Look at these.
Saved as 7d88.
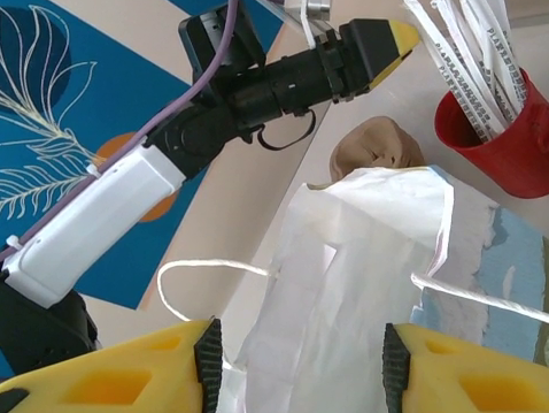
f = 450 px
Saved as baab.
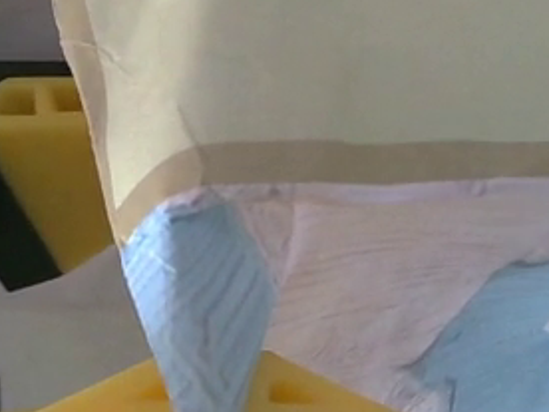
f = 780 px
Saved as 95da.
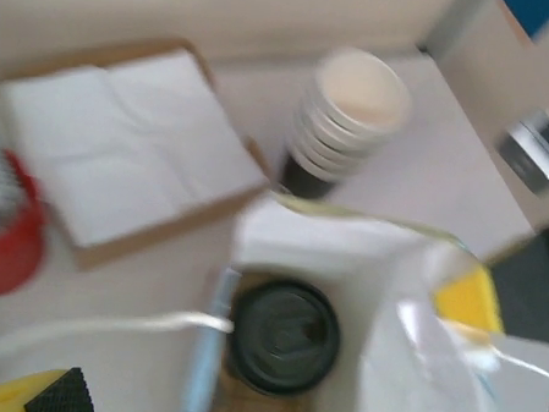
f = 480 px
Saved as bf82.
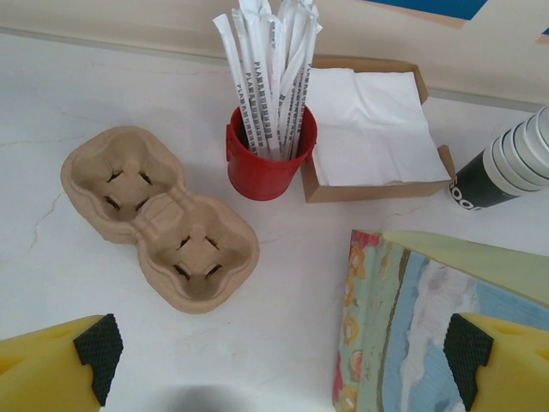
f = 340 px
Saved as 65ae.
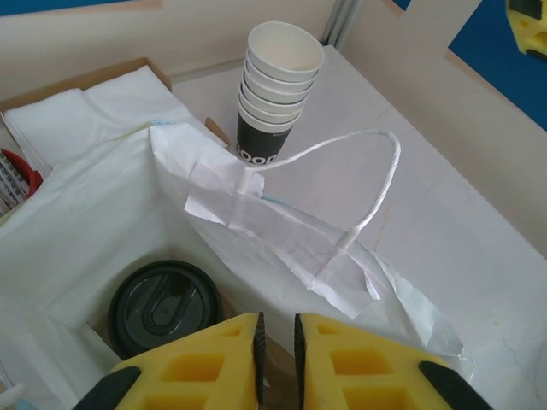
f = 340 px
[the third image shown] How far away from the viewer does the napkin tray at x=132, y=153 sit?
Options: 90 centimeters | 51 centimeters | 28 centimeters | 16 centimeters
51 centimeters

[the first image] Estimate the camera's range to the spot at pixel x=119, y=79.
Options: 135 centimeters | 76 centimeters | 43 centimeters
76 centimeters

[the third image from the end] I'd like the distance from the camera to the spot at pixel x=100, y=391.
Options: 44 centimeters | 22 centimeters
44 centimeters

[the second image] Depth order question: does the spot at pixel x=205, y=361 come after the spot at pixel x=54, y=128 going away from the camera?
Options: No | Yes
No

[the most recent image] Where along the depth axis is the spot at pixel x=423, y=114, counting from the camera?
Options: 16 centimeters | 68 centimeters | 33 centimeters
68 centimeters

